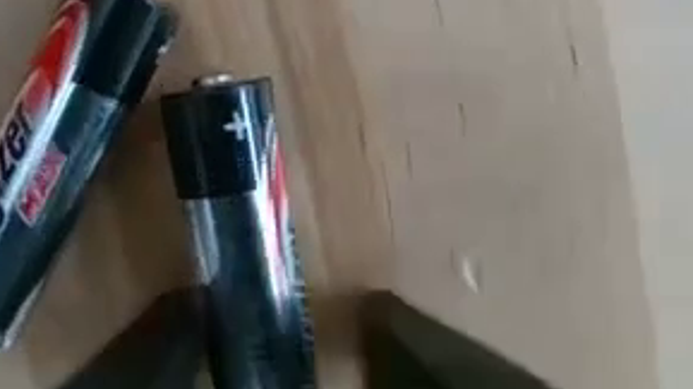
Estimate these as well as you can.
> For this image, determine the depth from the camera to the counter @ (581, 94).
roughly 106 mm
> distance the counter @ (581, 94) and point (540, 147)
roughly 8 mm
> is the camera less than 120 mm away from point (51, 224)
yes
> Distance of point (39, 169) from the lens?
roughly 81 mm
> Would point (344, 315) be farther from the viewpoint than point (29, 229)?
yes
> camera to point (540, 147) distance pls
roughly 106 mm
